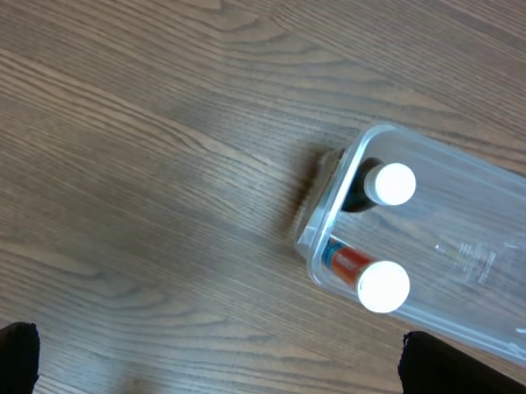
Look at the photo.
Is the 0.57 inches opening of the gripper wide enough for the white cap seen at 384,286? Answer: no
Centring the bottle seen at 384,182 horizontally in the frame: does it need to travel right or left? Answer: left
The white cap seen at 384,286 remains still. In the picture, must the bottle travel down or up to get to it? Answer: down
